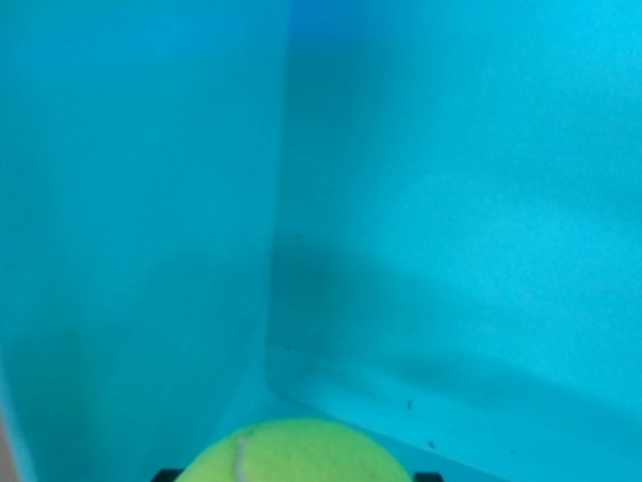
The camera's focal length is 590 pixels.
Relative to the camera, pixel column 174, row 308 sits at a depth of 6.1 inches.
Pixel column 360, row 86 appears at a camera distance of 6.4 inches.
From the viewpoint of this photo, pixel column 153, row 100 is 4.8 inches away.
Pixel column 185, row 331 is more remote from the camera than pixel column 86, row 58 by 2.3 inches.
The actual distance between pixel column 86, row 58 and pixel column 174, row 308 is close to 2.8 inches.
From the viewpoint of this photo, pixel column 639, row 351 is 6.4 inches away.
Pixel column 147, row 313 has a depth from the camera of 5.6 inches.
